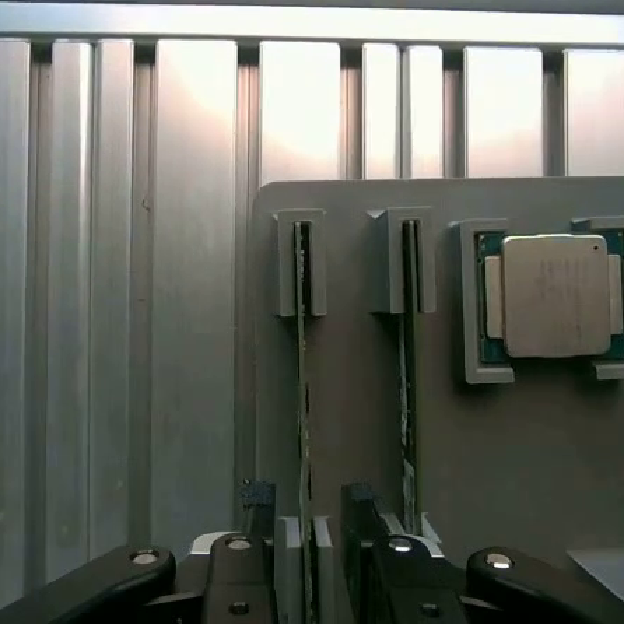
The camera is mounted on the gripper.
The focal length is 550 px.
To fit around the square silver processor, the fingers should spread 0.038 metres.
